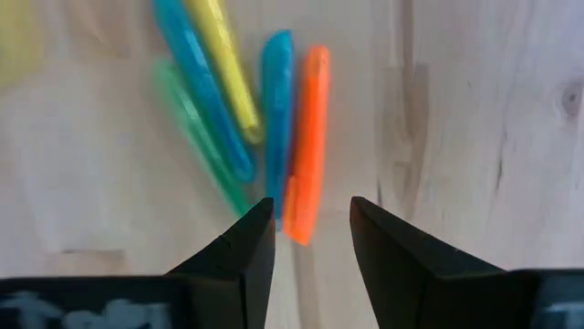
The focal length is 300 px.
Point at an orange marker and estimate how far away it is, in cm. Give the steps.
Pixel: (305, 181)
Opposite edges: (297, 241), (321, 46)
Size in the image = √((321 - 297)² + (241 - 46)²) = 196 px
Real size ≈ 8.8 cm
Depth = focal length × real size / size in the image = 300 × 8.8 / 196 = 13.5 cm
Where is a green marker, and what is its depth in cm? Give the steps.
Pixel: (195, 131)
Opposite edges: (189, 143), (211, 131)
Size in the image = √((211 - 189)² + (143 - 131)²) = 25 px
Real size ≈ 1.2 cm
Depth = focal length × real size / size in the image = 300 × 1.2 / 25 = 14.4 cm
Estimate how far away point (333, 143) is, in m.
0.135
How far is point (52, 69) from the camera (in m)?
0.132
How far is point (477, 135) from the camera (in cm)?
13.1
